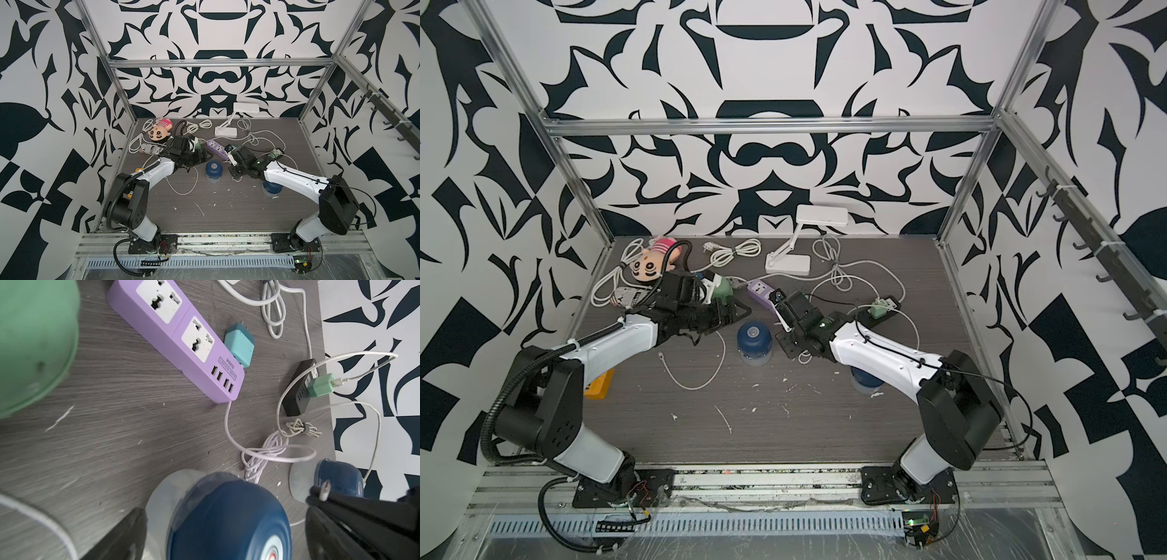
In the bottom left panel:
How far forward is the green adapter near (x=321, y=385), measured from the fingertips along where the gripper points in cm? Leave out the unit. 30.4
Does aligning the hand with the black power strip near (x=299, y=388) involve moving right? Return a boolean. true
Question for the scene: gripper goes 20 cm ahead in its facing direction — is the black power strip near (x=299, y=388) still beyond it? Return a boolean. true
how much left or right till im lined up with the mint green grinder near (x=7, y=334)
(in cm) left 5.8
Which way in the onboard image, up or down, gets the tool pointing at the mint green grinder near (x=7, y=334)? up
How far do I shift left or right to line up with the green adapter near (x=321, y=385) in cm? right 20.5
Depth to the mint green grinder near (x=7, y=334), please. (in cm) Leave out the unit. 5.0
